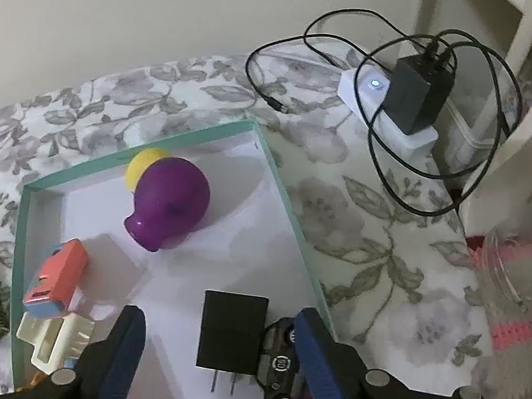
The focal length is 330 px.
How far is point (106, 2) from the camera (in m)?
0.337
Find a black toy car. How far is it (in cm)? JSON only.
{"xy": [278, 363], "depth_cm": 18.4}
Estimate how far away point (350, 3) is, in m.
0.350
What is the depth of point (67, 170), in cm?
28.5
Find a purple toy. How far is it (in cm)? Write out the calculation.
Position in the image: (173, 192)
Edges: (131, 236), (198, 169)
Apparent span = sqrt((198 - 131)^2 + (236 - 169)^2) = 95 px
Physical span ≈ 7.0 cm
Distance from the camera = focal length * physical span / apparent span = 330 * 7.0 / 95 = 24.3 cm
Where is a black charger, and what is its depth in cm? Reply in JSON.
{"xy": [419, 82], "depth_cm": 21.0}
